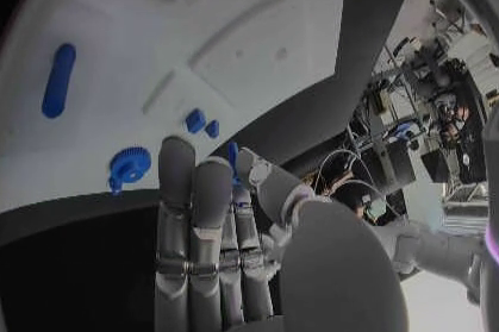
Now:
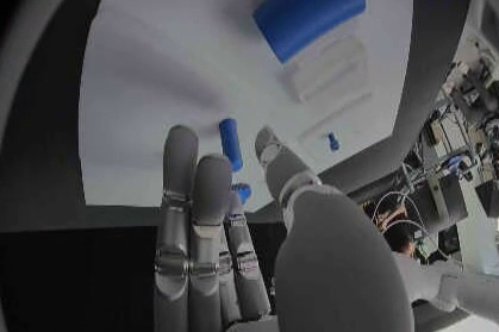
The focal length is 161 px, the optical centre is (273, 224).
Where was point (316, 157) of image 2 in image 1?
[229, 99]
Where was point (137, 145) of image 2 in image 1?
out of view
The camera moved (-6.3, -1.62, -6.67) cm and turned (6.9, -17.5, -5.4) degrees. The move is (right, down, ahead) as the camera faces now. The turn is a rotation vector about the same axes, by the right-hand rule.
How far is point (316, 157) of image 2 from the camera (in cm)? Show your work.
In image 1: (229, 99)
Lens distortion: too large to triangulate
Depth by eye ~ 27.4 cm
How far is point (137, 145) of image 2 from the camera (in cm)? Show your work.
In image 1: out of view, so can't triangulate
Depth by eye ~ 11.5 cm
